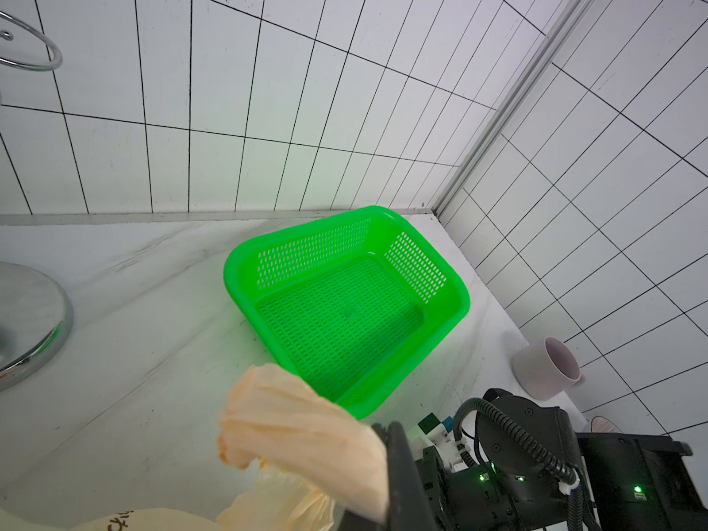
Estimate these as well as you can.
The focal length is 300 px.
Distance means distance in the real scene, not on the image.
The distance of the spot at pixel 284,111 from the spot at pixel 321,361 is about 0.378 metres.
The depth of the spot at pixel 142,362 is 0.367 metres.
The range from the camera to the spot at pixel 440,313 is 0.550 metres.
The range from the camera to the spot at pixel 284,111 is 0.495 metres.
In this image, the depth of the spot at pixel 359,298 is roughly 0.555 metres.
Relative to the camera, the spot at pixel 182,271 sits at a depth of 0.459 metres.
The depth of the spot at pixel 29,249 is 0.400 metres.
The spot at pixel 321,361 sits 0.449 metres from the camera.
